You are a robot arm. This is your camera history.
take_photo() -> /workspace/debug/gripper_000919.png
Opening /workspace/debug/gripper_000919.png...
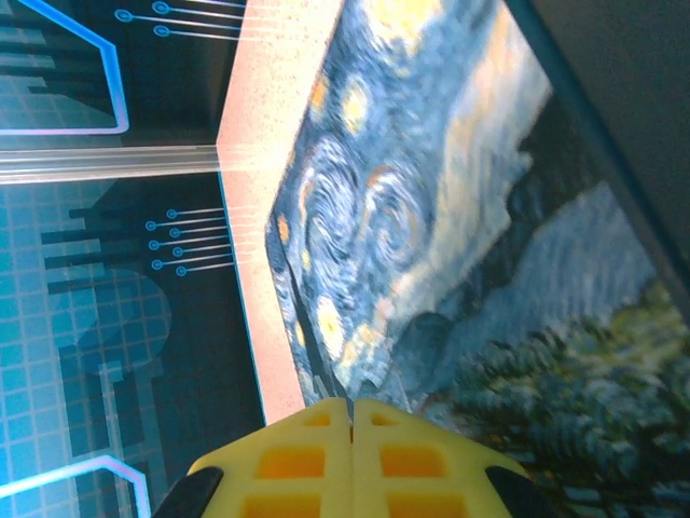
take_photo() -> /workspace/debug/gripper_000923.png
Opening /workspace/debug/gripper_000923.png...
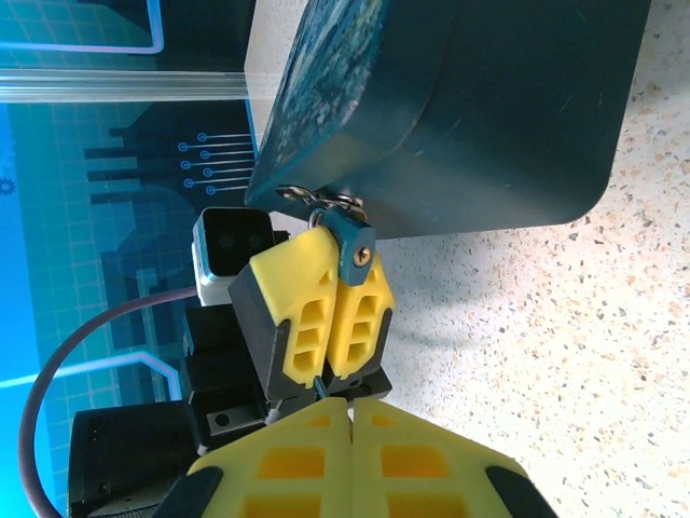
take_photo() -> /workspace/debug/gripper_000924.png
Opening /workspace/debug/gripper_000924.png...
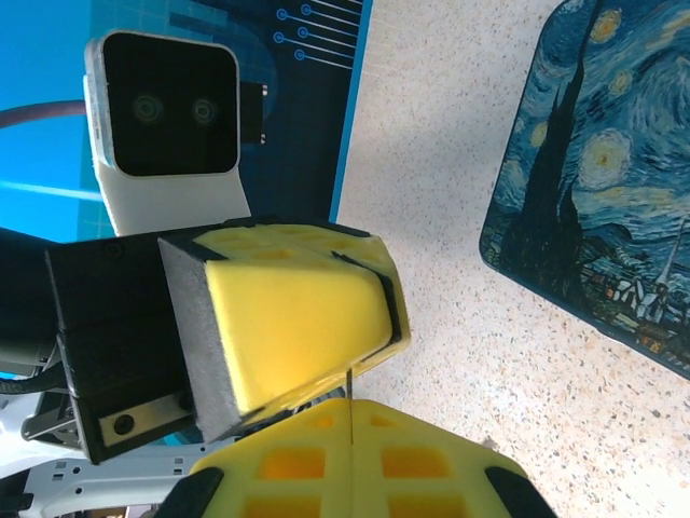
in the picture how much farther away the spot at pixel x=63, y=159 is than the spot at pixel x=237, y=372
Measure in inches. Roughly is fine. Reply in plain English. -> Depth-wise, the spot at pixel x=63, y=159 exceeds the spot at pixel x=237, y=372 by 22 inches.
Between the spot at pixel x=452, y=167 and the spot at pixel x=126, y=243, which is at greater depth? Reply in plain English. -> In this photo, of the spot at pixel x=452, y=167 and the spot at pixel x=126, y=243, the more distant one is the spot at pixel x=452, y=167.
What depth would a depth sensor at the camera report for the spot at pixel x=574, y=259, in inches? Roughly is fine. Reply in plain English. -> The z-distance from the camera to the spot at pixel x=574, y=259 is 7 inches.
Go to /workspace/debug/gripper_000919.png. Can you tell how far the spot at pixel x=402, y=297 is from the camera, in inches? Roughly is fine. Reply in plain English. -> The spot at pixel x=402, y=297 appears at a camera distance of 4 inches.
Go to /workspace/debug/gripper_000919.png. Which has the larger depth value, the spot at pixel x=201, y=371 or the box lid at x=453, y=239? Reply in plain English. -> Of the two, the spot at pixel x=201, y=371 and the box lid at x=453, y=239, the farther is the spot at pixel x=201, y=371.
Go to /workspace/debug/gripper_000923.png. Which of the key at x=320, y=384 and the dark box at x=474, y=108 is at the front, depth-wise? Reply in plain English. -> Between the key at x=320, y=384 and the dark box at x=474, y=108, the one that comes first in depth is the dark box.
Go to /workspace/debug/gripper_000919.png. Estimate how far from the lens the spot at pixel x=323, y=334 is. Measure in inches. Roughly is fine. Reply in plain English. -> The distance from the camera to the spot at pixel x=323, y=334 is 6 inches.
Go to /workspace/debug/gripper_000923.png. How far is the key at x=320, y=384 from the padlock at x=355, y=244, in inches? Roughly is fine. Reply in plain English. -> Between the key at x=320, y=384 and the padlock at x=355, y=244, the distance is 3 inches.
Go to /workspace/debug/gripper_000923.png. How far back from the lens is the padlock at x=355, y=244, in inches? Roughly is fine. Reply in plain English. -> From where the picture was taken, the padlock at x=355, y=244 is about 6 inches away.
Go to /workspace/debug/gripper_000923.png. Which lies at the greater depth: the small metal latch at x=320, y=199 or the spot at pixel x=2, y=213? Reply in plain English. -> Of the small metal latch at x=320, y=199 and the spot at pixel x=2, y=213, the one sitting further away is the spot at pixel x=2, y=213.
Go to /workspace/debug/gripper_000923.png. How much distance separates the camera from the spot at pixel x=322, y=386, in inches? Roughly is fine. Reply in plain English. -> From where the picture was taken, the spot at pixel x=322, y=386 is about 7 inches away.
